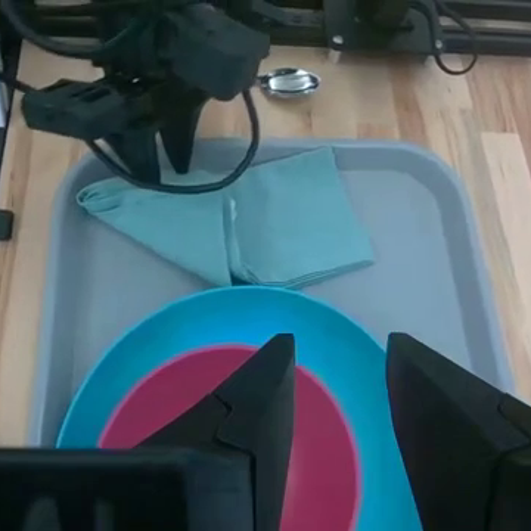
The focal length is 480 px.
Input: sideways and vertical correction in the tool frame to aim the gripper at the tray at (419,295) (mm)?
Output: Right 97 mm, down 111 mm.
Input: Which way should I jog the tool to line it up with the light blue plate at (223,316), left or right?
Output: Left.
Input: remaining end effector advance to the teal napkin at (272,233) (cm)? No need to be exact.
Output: About 30 cm.
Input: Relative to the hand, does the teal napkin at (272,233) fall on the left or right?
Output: Left.
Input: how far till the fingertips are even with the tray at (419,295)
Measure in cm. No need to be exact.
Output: About 28 cm.
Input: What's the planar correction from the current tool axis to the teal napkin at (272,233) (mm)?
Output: Left 30 mm, down 60 mm.
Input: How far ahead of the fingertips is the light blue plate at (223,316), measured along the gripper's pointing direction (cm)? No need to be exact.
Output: About 23 cm.
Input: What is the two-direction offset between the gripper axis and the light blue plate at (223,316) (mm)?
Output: Left 65 mm, down 105 mm.
